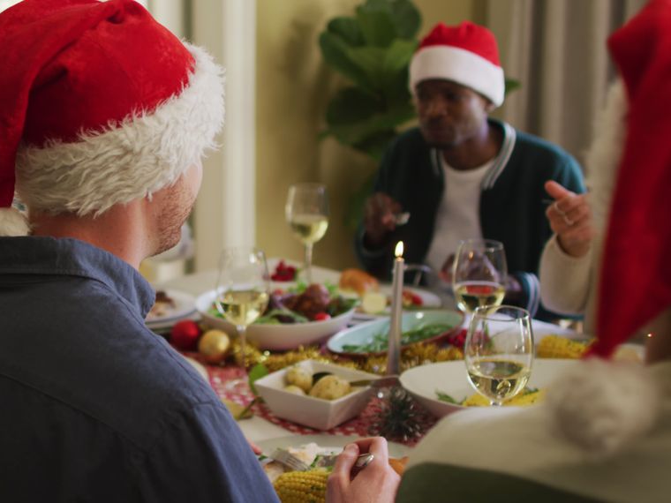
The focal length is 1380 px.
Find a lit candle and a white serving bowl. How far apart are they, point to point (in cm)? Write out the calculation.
Lit candle: pixel (395, 312), depth: about 241.1 cm
White serving bowl: pixel (460, 383), depth: about 234.3 cm
Offset across the image: about 15.4 cm
Depth offset = 241.1 - 234.3 = 6.8 cm
Straight-line distance = sqrt(offset across the image^2 + depth offset^2) = sqrt(15.4^2 + 6.8^2) = 16.8 cm
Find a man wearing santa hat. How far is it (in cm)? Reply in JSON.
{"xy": [463, 168], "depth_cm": 358.2}
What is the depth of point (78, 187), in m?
1.920
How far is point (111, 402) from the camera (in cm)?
175.2
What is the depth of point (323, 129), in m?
4.719
